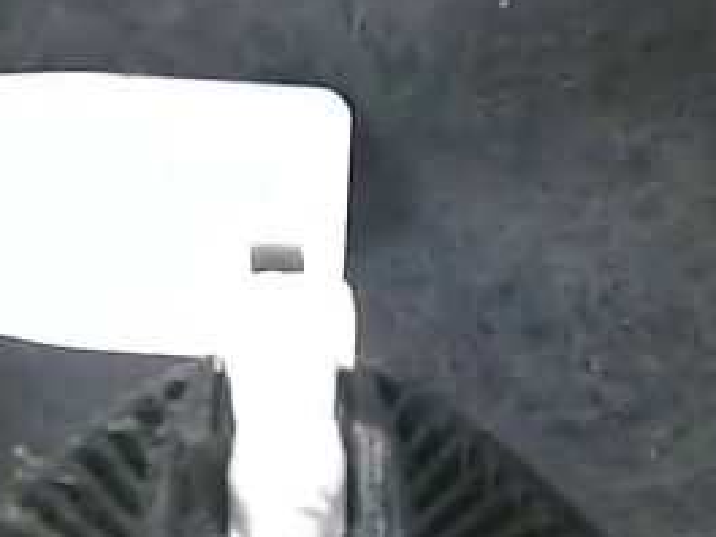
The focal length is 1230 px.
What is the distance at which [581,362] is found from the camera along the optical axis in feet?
0.585

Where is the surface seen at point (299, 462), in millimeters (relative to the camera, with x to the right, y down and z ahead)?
(-6, 19, 122)

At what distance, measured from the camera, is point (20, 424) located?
0.622ft

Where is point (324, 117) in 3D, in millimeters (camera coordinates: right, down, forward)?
(-4, -17, 142)

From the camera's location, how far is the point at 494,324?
0.174 metres

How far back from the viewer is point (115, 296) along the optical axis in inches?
5.70

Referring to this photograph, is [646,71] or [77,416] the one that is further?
[77,416]

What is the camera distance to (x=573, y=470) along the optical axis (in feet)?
0.631

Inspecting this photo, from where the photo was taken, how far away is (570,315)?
0.173 metres

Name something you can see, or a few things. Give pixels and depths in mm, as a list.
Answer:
- white two-prong plug (283, 459): 122 mm
- block (139, 207): 136 mm

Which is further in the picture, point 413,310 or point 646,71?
point 413,310

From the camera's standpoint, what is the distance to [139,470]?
0.110m

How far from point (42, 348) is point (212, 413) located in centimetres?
6.7

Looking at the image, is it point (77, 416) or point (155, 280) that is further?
point (77, 416)

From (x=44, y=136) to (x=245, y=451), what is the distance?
0.044 meters

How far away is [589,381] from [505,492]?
2.88 inches

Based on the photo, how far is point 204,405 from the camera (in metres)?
0.121
